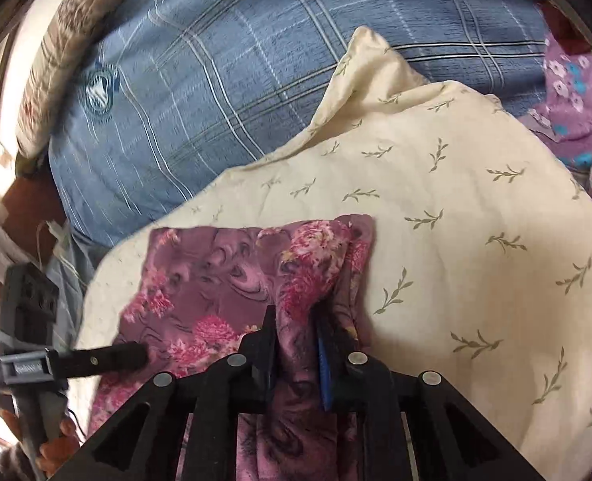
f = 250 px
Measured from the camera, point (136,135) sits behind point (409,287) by 21.0cm.
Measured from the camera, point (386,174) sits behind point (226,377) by 9.6cm.
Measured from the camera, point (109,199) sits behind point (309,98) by 19.9cm.
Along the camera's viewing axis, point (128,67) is 25.0cm out.
